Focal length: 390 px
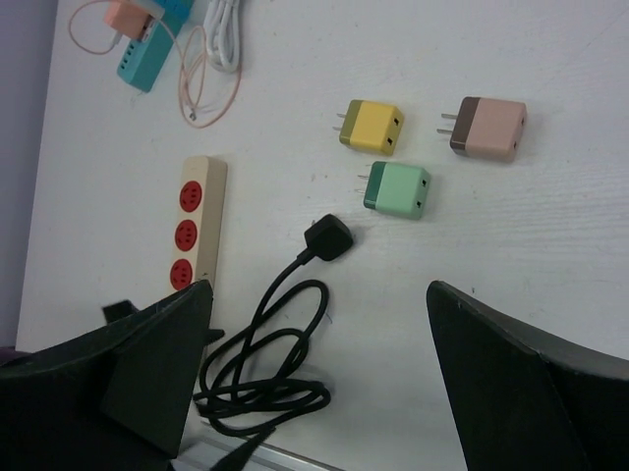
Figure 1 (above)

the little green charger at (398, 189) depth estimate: 0.31m
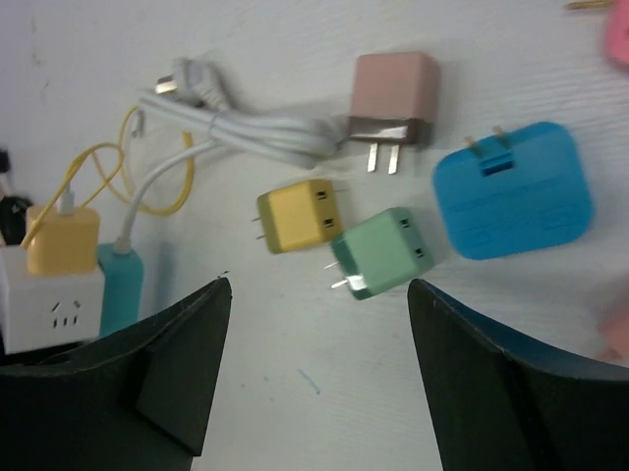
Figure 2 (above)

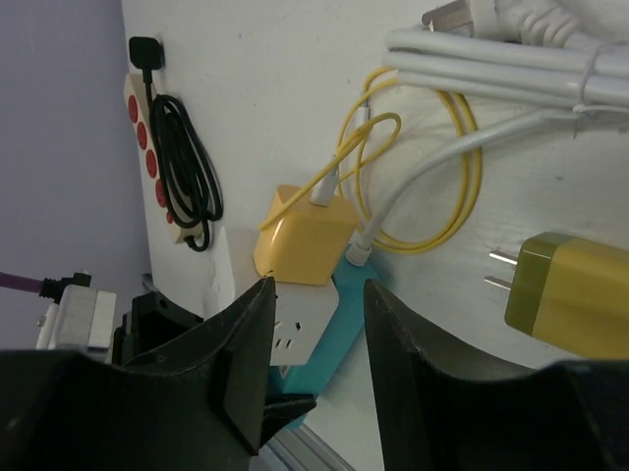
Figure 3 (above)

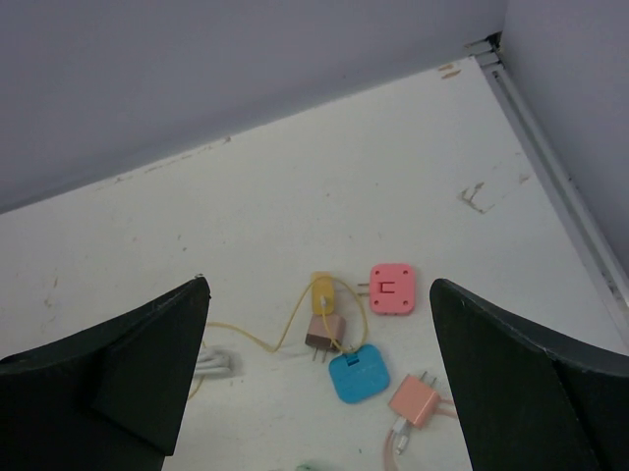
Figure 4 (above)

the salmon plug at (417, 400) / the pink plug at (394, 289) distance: 0.13m
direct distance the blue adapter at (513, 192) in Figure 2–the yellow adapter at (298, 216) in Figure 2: 0.12m
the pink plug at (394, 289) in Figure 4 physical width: 0.06m
